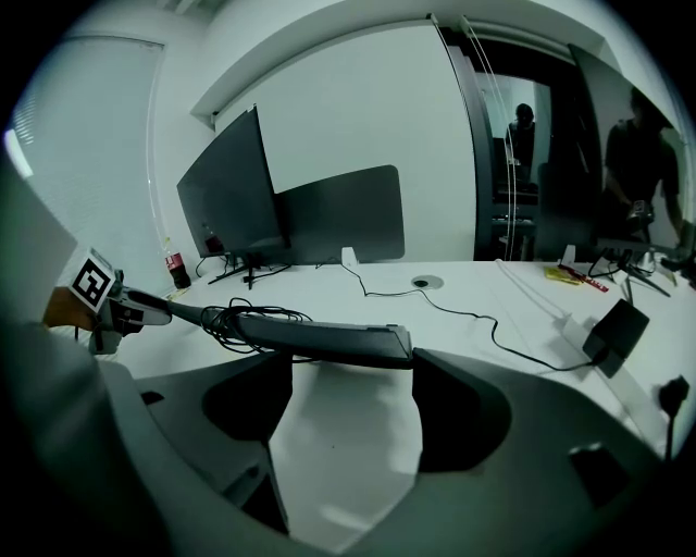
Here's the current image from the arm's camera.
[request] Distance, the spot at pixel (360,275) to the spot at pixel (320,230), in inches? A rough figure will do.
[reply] 7
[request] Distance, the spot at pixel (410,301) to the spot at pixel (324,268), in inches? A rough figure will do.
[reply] 12
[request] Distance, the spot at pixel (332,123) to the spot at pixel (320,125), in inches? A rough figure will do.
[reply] 2
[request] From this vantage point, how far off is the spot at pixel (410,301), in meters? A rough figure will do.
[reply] 0.28
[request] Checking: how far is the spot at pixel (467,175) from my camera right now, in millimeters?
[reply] 441
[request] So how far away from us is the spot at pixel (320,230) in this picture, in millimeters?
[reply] 471
